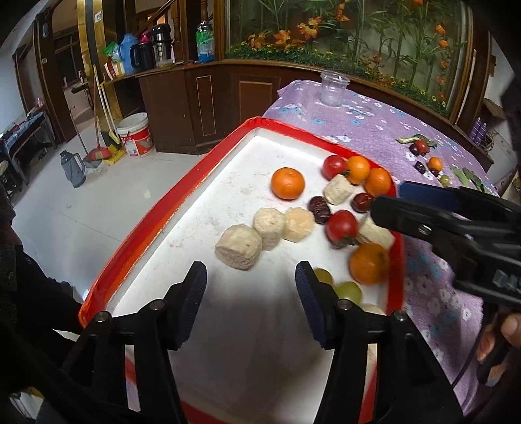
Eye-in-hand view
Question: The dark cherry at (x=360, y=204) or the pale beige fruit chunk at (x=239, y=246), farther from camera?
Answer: the dark cherry

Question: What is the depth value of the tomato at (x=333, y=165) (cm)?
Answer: approx. 21 centimeters

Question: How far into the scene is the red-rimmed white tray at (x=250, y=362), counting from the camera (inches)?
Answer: approx. 4 inches

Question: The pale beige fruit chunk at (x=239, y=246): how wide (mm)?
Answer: approx. 31 millimeters

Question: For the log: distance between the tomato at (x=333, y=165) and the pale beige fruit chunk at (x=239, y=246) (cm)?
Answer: approx. 15 centimeters

